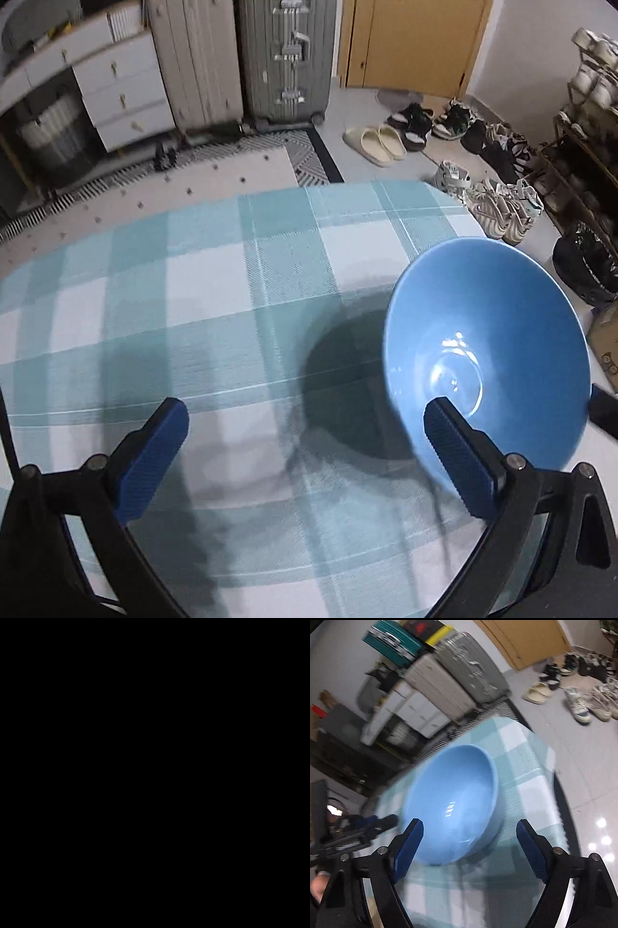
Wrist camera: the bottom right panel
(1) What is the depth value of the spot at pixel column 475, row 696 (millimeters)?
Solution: 1187 mm
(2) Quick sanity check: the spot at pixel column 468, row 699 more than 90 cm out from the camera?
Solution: yep
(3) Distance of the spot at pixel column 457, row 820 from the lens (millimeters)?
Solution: 261 mm
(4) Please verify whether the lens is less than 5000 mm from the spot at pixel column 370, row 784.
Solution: yep
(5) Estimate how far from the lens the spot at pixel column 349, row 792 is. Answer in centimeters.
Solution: 226.5 cm
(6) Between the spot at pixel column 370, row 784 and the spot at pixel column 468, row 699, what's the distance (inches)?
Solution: 83.6 in
